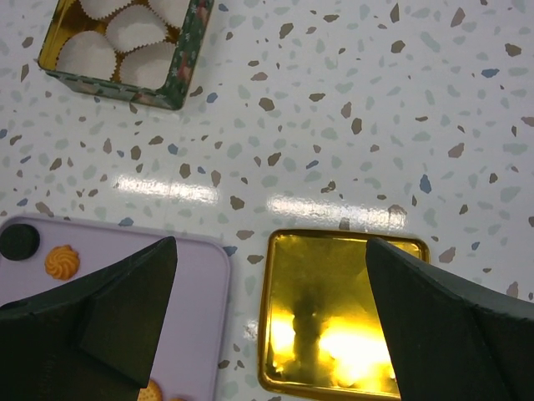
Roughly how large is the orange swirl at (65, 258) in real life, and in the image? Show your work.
Real span ≈ 3.9 cm
Opposite edges: (50, 274), (74, 250)
Span in the image = √((74 - 50)² + (274 - 250)²) = 34 px
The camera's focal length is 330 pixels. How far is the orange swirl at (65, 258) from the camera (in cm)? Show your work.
Distance from the camera = focal length · real span / span in the image = 330 · 3.9 / 34 = 37.9 cm
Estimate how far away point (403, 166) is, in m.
0.377
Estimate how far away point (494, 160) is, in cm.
36.7
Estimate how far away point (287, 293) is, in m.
0.368
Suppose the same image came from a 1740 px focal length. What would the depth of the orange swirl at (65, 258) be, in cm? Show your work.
Distance from the camera = focal length · real span / span in the image = 1740 · 3.9 / 34 = 199.6 cm
